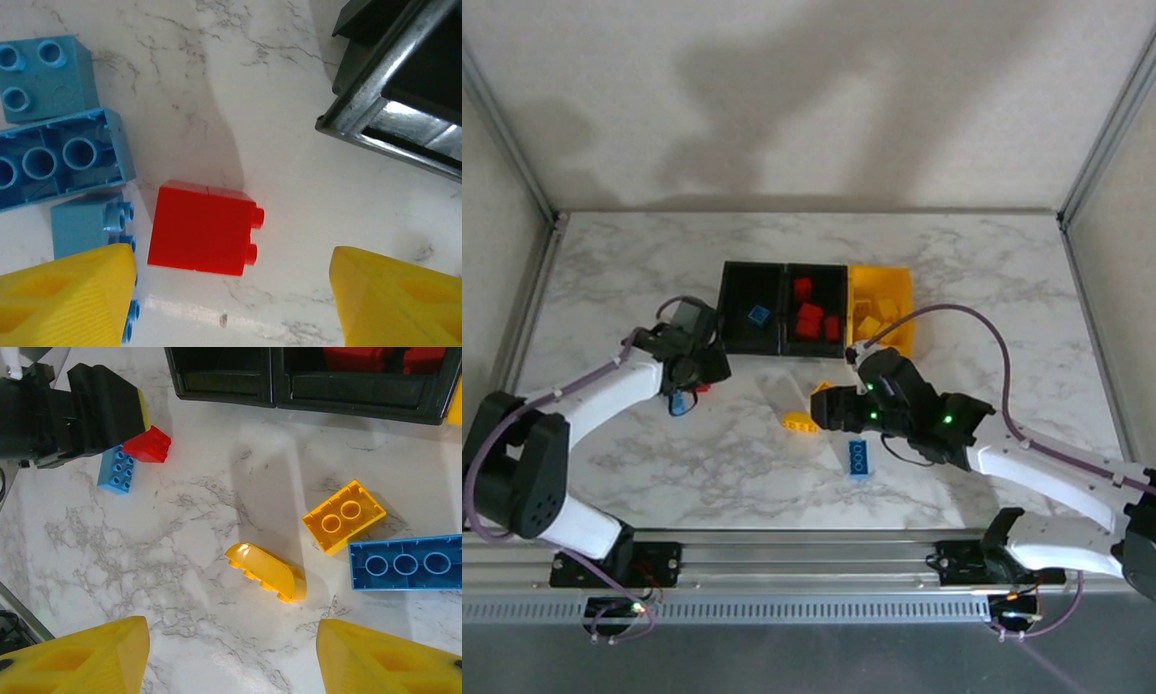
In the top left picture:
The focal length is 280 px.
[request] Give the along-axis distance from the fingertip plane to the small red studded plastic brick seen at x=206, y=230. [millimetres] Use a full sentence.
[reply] The axial distance from the jaws to the small red studded plastic brick seen at x=206, y=230 is 18 millimetres.
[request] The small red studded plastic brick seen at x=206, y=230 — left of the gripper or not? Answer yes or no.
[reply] yes
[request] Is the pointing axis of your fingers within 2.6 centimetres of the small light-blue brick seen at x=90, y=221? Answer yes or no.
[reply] no
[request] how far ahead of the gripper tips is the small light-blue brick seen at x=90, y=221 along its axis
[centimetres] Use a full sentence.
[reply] Along the gripper's pointing direction, the small light-blue brick seen at x=90, y=221 lies ahead of the fingertips by 1.5 centimetres.
